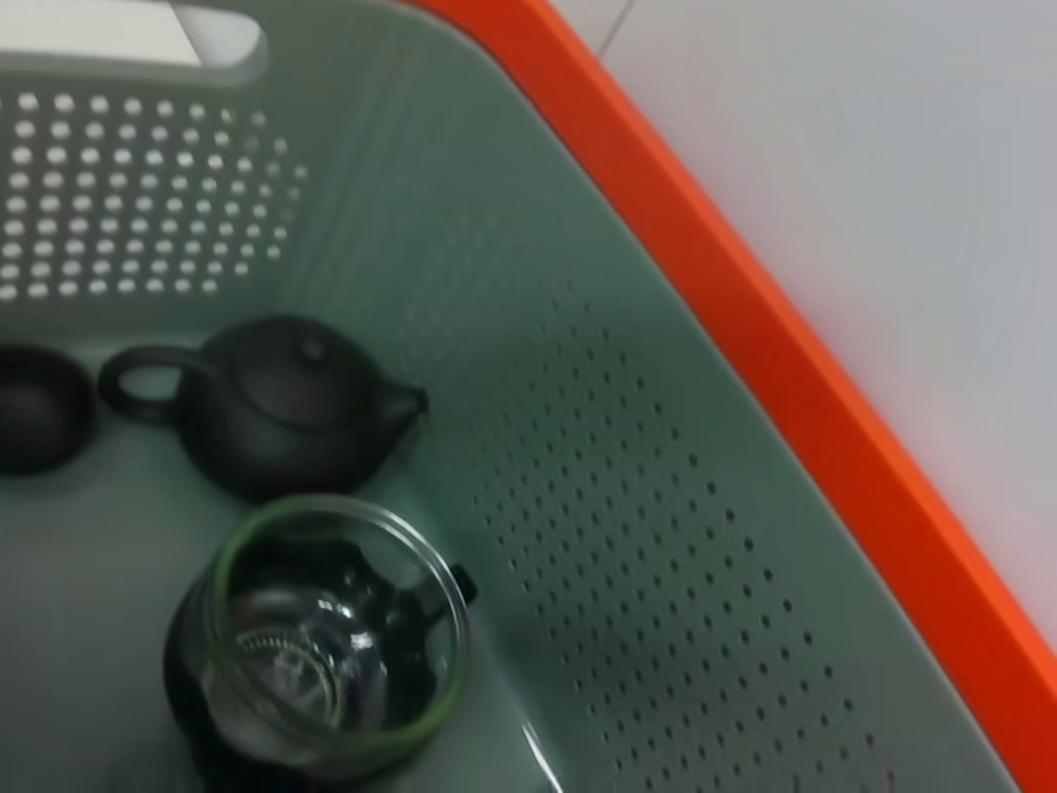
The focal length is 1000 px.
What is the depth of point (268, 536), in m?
0.285
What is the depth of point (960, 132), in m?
0.283
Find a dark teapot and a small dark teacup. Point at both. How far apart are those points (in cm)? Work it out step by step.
Dark teapot: at (273, 405), depth ≈ 35.8 cm
Small dark teacup: at (37, 408), depth ≈ 34.9 cm
Difference in the image plane ≈ 7.8 cm
Depth difference = 35.8 - 34.9 = 0.9 cm
Distance = √(difference in the image plane² + depth difference²) = √(7.8² + 0.9²) = 7.9 cm
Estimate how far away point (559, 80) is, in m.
0.317
